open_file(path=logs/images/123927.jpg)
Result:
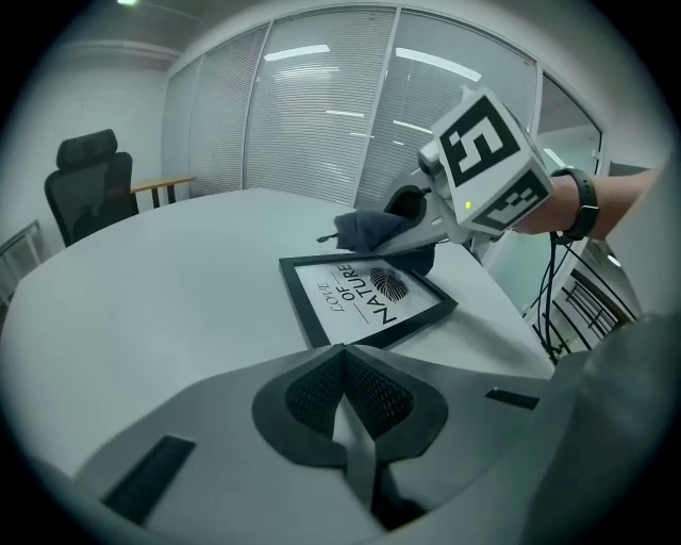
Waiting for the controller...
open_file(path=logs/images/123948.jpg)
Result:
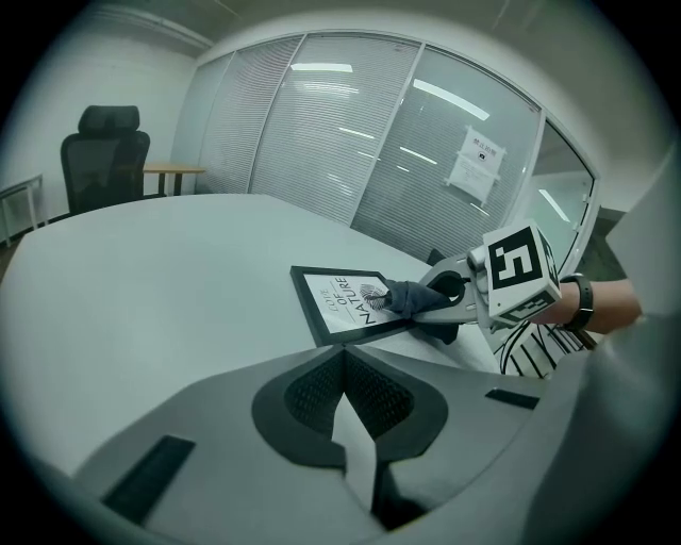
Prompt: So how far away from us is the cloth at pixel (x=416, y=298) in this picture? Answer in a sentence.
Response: The cloth at pixel (x=416, y=298) sits about 21.3cm away.

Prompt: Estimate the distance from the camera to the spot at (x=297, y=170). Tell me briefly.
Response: 127.6cm.

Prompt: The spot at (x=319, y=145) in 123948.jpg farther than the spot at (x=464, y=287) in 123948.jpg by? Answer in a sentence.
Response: It's 96.3cm deeper.

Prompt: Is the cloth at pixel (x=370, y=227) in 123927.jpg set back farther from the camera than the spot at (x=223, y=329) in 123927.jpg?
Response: Yes

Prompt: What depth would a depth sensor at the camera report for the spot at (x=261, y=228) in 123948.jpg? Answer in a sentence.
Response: It's about 38.2cm away.

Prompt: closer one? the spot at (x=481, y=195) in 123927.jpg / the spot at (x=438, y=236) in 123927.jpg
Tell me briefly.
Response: the spot at (x=481, y=195) in 123927.jpg

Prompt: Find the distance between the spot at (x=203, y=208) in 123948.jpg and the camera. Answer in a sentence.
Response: The spot at (x=203, y=208) in 123948.jpg sits about 37.6cm away.

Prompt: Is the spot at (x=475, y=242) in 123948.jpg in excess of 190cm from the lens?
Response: No

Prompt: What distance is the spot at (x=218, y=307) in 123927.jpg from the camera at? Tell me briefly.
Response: Somewhere near 12.8cm.

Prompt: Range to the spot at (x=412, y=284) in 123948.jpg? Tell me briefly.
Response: Approximately 21.6cm.

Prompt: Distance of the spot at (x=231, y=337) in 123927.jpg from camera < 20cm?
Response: Yes

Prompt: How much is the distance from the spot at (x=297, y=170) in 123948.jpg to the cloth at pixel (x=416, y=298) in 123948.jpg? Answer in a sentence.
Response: I get 149.4cm.

